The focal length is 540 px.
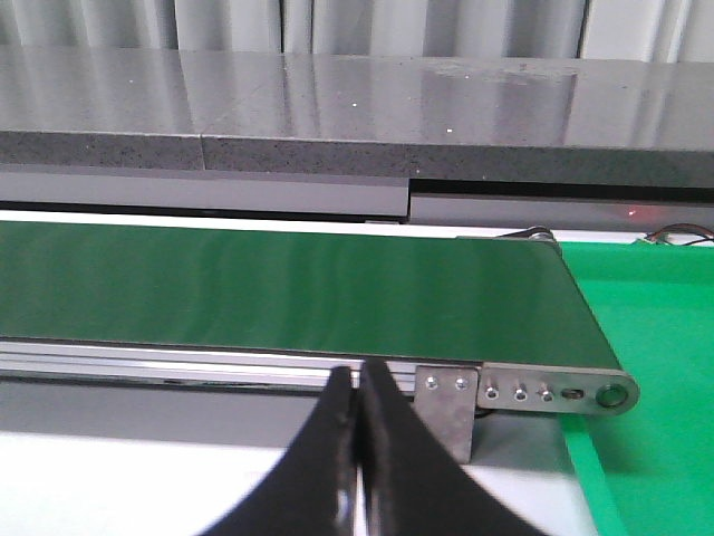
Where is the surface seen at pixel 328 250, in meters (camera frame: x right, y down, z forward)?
(-0.024, -0.004, 0.401)

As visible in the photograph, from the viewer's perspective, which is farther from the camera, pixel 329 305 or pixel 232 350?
pixel 329 305

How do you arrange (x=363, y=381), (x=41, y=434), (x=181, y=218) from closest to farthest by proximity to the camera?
(x=363, y=381), (x=41, y=434), (x=181, y=218)

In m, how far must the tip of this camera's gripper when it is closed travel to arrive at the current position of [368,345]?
0.19

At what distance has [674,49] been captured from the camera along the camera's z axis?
1.00 m

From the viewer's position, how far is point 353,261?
15.22 inches

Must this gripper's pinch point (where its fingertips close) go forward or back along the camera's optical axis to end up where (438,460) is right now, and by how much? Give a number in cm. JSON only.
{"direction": "back", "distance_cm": 4.0}

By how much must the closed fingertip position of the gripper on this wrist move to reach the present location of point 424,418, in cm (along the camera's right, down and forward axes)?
(3.4, 5.8, 18.7)

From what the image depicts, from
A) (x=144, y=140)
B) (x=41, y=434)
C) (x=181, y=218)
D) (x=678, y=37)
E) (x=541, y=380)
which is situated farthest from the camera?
(x=678, y=37)

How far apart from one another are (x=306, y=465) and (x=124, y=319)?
0.925ft

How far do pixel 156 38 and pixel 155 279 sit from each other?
0.89 meters

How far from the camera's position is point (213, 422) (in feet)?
1.14

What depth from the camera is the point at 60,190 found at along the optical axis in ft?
2.06

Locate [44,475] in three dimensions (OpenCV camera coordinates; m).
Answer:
(-0.179, 0.123, 0.310)

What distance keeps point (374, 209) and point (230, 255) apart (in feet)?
0.78

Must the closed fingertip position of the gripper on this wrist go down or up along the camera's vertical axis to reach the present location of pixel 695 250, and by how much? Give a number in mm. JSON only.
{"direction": "up", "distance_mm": 37}

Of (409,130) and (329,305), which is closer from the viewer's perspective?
(329,305)

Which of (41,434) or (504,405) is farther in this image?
(41,434)

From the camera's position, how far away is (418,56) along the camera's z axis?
1058 mm

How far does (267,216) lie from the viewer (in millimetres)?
619

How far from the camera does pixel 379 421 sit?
0.09 m

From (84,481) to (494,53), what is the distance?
0.99 m

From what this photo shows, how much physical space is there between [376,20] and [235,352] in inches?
34.79

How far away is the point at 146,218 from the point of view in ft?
2.03

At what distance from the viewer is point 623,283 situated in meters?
0.48

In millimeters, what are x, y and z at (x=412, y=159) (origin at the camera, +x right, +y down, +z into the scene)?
(52, -100, 561)

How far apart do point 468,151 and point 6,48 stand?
1.03 metres
